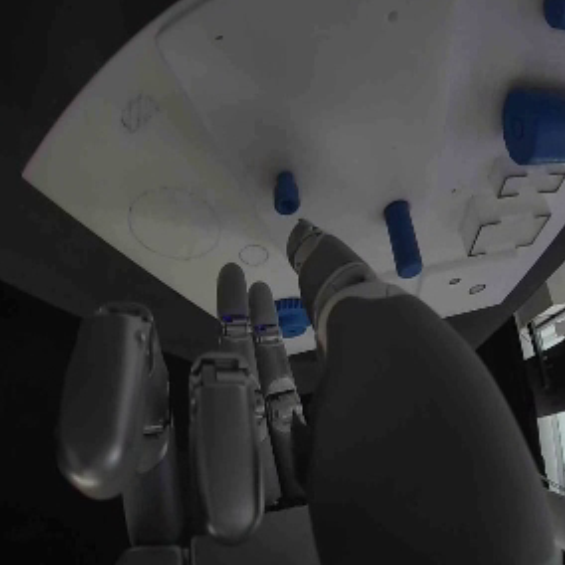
(1) Please report the distance between the lens and the surface at (94,289).
A) 12.0 cm
B) 21.5 cm
Solution: B)
(2) If I'm looking through this camera, how far away is the surface at (464,98)?
A) 15.1 cm
B) 10.7 cm
Solution: B)
(3) Estimate the camera's range to the surface at (281,271).
A) 34.2 cm
B) 9.4 cm
C) 22.3 cm
D) 14.5 cm
Solution: C)
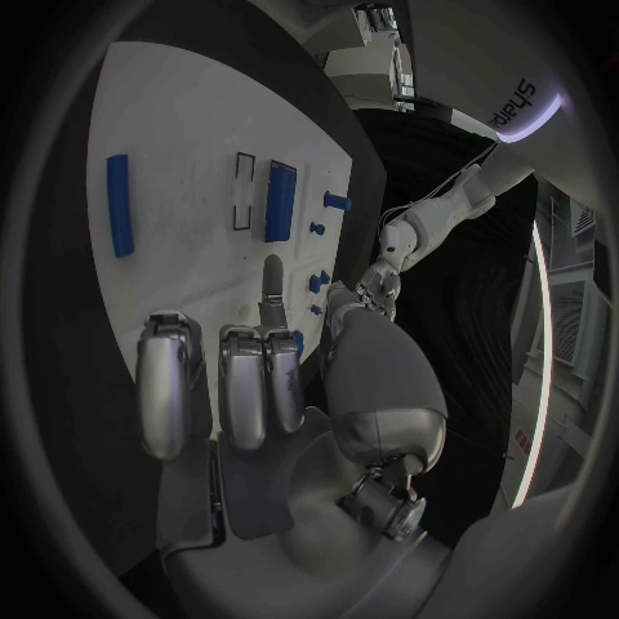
(4) Please report the distance between the lens and the surface at (208,168).
A) 20.1 cm
B) 37.1 cm
C) 68.5 cm
D) 10.9 cm
Solution: D)
(5) If I'm looking through this camera, how far away is the surface at (379,141)?
A) 71.4 cm
B) 109.9 cm
C) 46.4 cm
D) 30.1 cm
Solution: B)
(6) Estimate the camera's range to the surface at (450,319).
A) 50.7 cm
B) 78.5 cm
C) 32.8 cm
D) 121.5 cm
Solution: B)
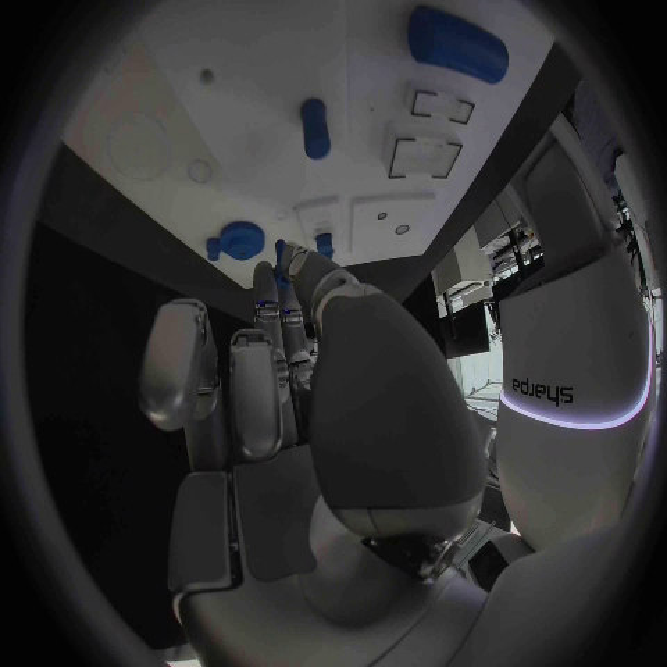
(7) Please report the distance between the lens and the surface at (259,204).
A) 17.7 cm
B) 8.3 cm
Solution: A)
(8) If I'm looking through this camera, how far away is the surface at (478,210)?
A) 46.3 cm
B) 22.4 cm
Solution: B)
(9) Estimate the camera's range to the surface at (450,286).
A) 134.6 cm
B) 63.6 cm
Solution: A)
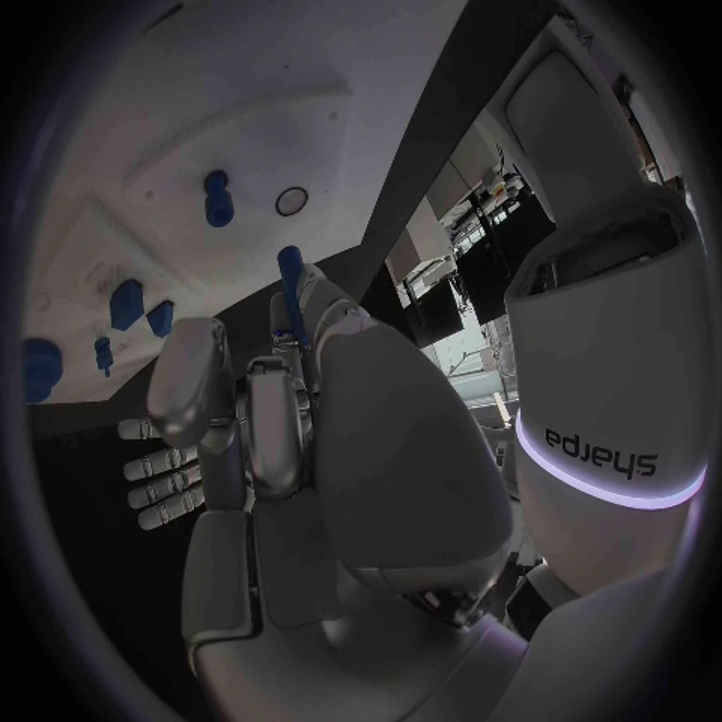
(10) Please report the distance between the lens and the surface at (370,182).
A) 8.3 cm
B) 4.8 cm
C) 14.2 cm
D) 24.3 cm
Solution: C)
(11) If I'm looking through this camera, how far away is the surface at (307,155)?
A) 20.1 cm
B) 30.2 cm
C) 13.4 cm
D) 9.0 cm
Solution: D)
(12) Estimate the camera's range to the surface at (276,148).
A) 7.5 cm
B) 12.8 cm
Solution: A)
